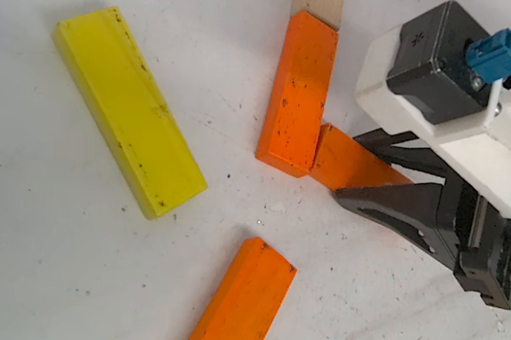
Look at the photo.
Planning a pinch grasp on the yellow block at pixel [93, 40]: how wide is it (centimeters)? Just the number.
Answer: 3.0
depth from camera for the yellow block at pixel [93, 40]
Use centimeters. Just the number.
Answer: 22.3
